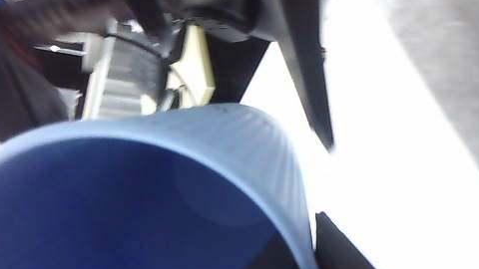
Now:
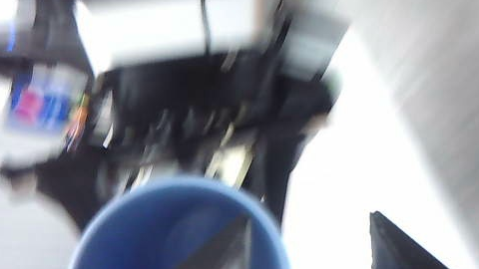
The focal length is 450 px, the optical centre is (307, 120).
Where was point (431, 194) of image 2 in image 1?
[443, 131]
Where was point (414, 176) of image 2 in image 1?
[421, 109]
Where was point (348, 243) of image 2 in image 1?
[334, 181]
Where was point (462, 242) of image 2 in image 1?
out of view
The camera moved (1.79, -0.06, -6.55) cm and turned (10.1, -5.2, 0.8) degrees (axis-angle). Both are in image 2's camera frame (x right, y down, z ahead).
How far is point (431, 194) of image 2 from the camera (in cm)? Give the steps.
Match in image 1: (443, 131)
Lens distortion: small
With the camera's turn undone = (443, 131) rotated by (-10.1, 5.2, -0.8) degrees = (493, 211)
Disparity in x = 493 - 431 = 62 px
Pixels from centre = 493 - 307 = 186 px
Depth = (focal length · move right - pixels from centre · move ahead) / disparity = (450 · 1.79 - 186 · (-6.55)) / 62 = (805.5 - (-1218.3)) / 62 = 2023.8 / 62 = 32.6 cm
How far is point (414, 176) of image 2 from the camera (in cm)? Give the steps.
Match in image 1: (421, 109)
Lens distortion: small
With the camera's turn undone = (421, 109) rotated by (-10.1, 5.2, -0.8) degrees = (468, 188)
Disparity in x = 468 - 414 = 54 px
Pixels from centre = 468 - 307 = 161 px
Depth = (focal length · move right - pixels from centre · move ahead) / disparity = (450 · 1.79 - 161 · (-6.55)) / 54 = (805.5 - (-1054.55)) / 54 = 1860.05 / 54 = 34.4 cm
